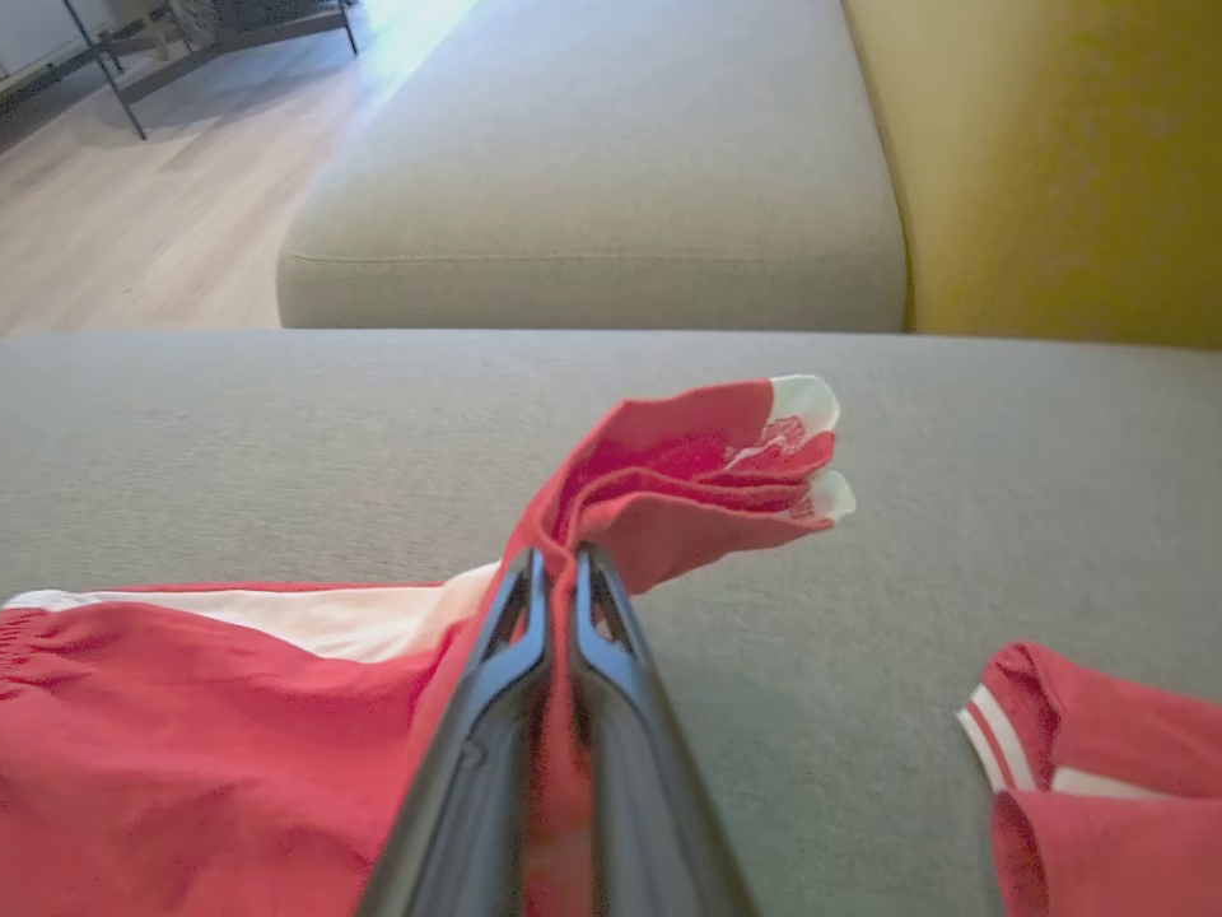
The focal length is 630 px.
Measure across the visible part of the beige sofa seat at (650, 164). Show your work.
Physical size ≈ 52.0 cm
Edge pixels: (333, 162), (888, 166)
Size in the image = sqrt((888 - 333)^2 + (166 - 162)^2) = 555 px
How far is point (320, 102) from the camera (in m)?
1.773
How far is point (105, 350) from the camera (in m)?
0.434
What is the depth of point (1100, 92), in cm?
32.7
